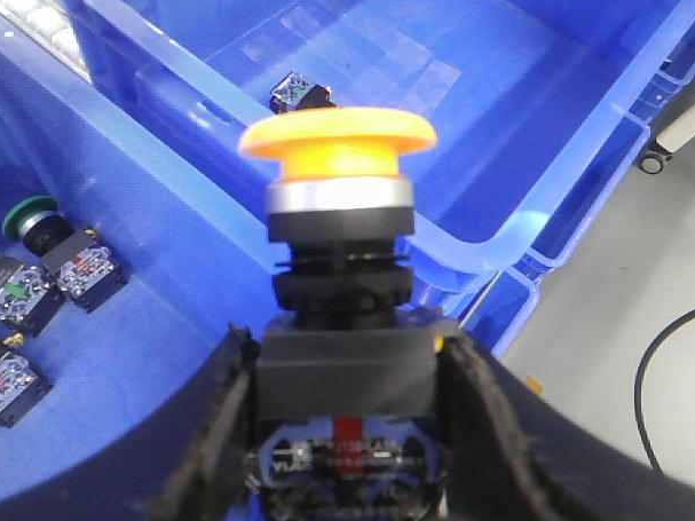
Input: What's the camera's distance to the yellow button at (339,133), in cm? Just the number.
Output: 10.2
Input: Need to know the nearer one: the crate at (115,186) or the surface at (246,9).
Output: crate at (115,186)
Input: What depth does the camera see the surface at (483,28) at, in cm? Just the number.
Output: 57.6
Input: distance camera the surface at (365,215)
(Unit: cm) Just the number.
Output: 10.5
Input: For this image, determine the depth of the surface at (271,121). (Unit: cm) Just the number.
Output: 10.4
